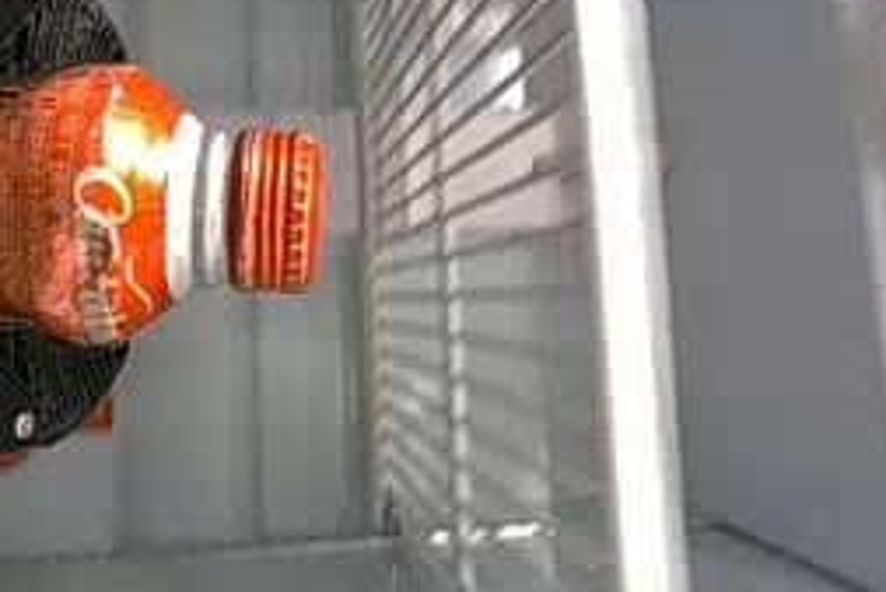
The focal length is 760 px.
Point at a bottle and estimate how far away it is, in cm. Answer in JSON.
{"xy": [54, 204], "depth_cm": 14.2}
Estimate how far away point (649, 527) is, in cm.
16.6
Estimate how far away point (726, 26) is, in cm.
44.3
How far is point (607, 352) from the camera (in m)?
0.170
